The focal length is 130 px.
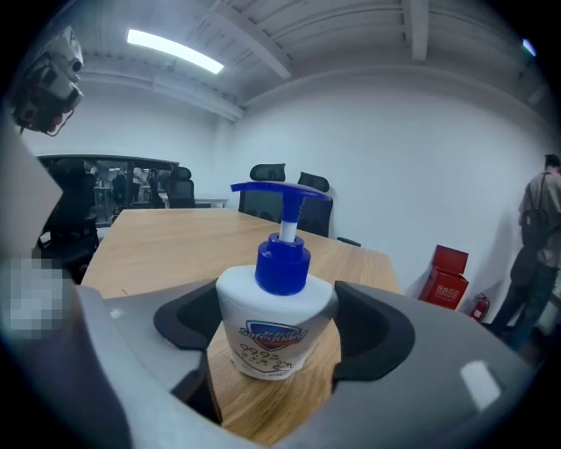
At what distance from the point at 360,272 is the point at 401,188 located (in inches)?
38.77

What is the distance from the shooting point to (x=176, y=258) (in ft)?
0.647

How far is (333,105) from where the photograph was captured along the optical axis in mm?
974

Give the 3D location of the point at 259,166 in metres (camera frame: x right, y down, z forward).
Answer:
(-0.171, -0.445, 0.980)

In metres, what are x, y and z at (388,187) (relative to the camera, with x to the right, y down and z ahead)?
(0.836, -0.277, 0.839)

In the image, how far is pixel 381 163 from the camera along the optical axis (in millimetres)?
844

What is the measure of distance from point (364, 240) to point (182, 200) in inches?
68.26

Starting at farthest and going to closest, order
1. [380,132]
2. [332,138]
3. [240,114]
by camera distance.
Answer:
1. [240,114]
2. [332,138]
3. [380,132]

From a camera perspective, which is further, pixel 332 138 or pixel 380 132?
pixel 332 138

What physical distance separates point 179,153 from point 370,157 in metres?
2.497

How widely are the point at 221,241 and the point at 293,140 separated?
53.44 inches

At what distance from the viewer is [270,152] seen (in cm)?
145.0

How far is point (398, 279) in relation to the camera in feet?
2.704

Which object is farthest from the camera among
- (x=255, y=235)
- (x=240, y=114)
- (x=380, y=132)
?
(x=240, y=114)

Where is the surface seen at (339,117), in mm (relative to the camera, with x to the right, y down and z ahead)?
(542, -969, 969)

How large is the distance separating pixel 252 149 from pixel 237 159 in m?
0.299

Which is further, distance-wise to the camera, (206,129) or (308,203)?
(206,129)

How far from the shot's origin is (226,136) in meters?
1.878

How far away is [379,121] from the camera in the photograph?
30.66 inches

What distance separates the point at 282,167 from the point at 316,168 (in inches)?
17.59

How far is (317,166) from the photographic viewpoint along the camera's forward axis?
3.810 ft

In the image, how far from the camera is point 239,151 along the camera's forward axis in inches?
69.08

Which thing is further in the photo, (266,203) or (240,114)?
(240,114)
